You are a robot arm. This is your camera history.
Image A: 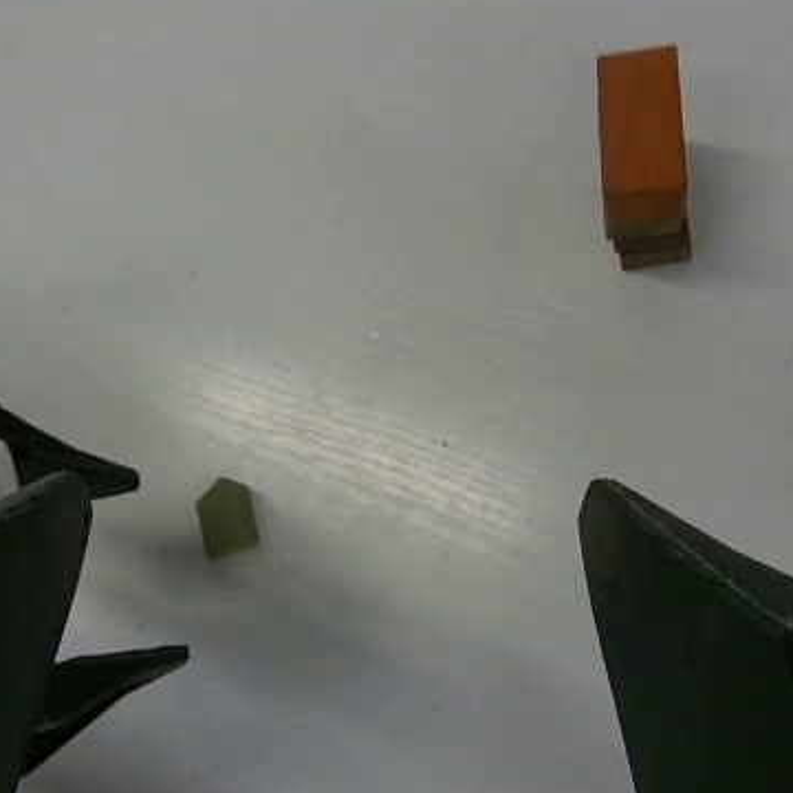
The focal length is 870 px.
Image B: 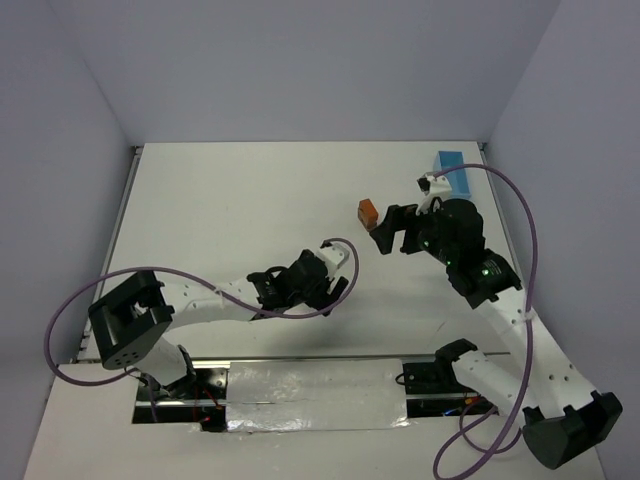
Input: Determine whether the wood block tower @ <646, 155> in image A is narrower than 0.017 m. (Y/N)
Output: N
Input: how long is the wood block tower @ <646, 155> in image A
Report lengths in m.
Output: ~0.089 m
